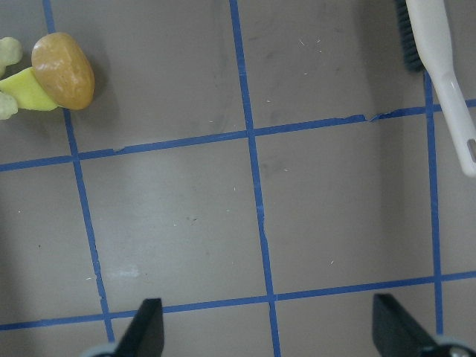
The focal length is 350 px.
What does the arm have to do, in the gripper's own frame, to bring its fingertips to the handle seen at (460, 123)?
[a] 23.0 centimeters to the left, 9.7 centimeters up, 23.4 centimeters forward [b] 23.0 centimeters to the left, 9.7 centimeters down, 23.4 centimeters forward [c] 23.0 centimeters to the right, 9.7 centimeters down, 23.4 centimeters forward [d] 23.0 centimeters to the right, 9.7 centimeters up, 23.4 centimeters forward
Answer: [d]
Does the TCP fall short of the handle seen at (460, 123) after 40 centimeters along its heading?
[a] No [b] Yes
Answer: [a]
